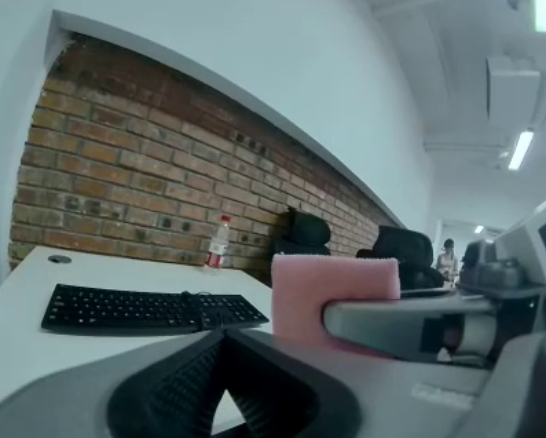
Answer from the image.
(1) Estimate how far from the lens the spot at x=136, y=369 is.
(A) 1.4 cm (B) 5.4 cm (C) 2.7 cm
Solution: B
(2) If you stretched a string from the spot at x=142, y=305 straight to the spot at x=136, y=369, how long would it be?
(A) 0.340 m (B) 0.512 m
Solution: A
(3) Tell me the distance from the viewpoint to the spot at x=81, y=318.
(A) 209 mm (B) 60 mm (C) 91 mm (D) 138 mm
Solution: A
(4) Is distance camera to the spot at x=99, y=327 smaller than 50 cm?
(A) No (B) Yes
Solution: B
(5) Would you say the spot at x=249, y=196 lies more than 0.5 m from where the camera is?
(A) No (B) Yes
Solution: B
